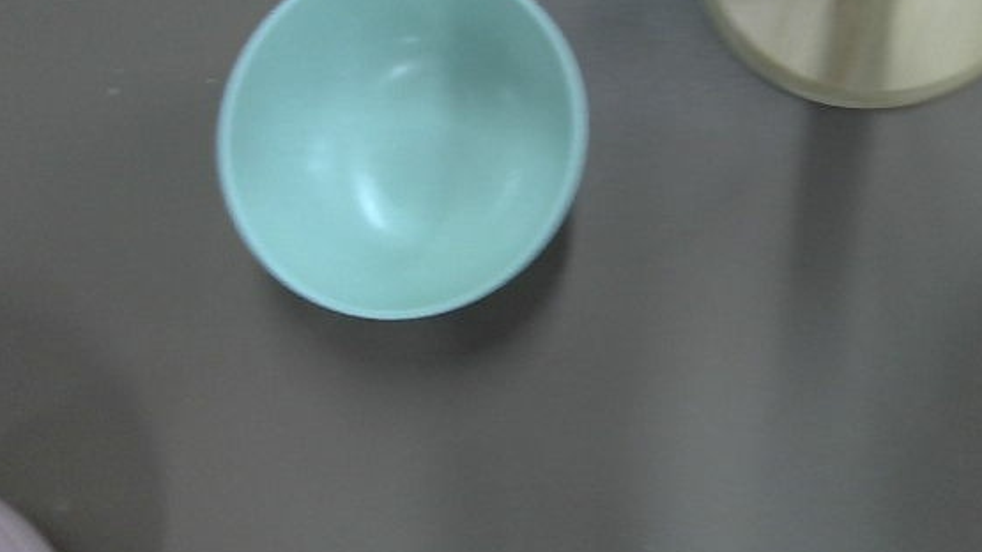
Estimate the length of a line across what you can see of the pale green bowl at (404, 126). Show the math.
True span ≈ 13.8 cm
Edges: (218, 135), (586, 135)
Span in the image = 586 - 218 = 368 px
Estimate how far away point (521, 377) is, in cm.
34.3
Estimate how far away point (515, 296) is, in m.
0.346
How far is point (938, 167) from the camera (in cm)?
33.4
